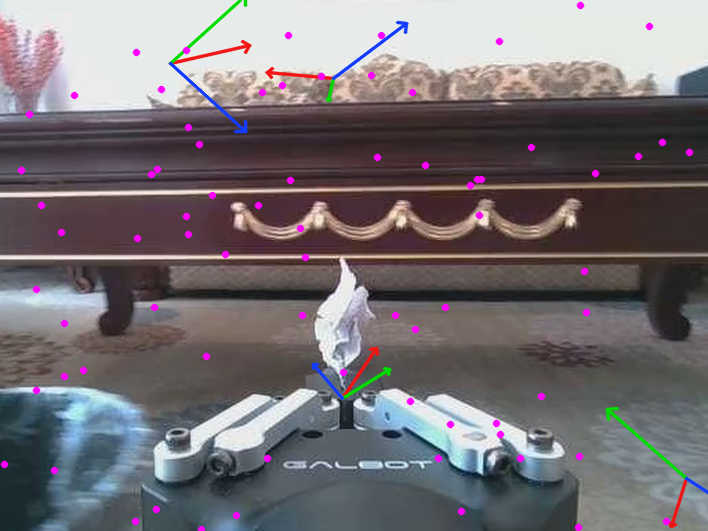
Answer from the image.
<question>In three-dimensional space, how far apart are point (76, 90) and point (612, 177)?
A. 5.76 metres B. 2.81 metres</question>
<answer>B</answer>
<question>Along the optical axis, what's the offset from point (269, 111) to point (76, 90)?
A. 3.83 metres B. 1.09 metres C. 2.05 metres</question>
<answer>C</answer>
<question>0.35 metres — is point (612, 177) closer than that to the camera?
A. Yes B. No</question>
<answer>B</answer>
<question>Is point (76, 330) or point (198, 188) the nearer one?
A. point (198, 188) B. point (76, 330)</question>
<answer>A</answer>
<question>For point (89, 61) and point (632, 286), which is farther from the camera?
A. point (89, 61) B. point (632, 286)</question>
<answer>A</answer>
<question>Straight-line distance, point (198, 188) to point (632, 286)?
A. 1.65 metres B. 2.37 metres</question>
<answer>A</answer>
